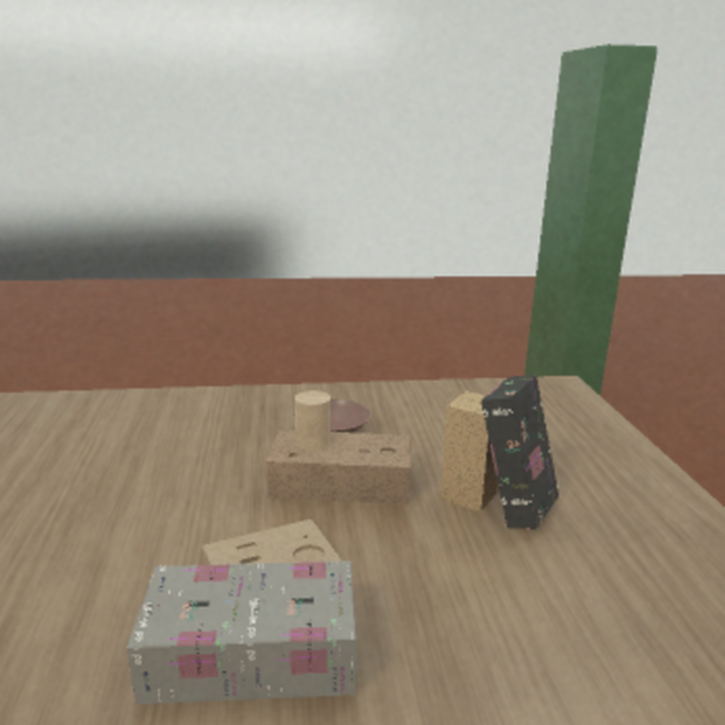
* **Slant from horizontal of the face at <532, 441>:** 73°
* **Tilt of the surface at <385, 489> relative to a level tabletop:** 90°
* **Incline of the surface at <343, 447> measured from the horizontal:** 0°
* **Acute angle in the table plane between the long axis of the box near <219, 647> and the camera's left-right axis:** 3°
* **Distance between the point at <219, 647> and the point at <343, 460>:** 25.3cm
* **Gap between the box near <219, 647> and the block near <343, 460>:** 15.3cm
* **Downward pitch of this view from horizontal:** 20°
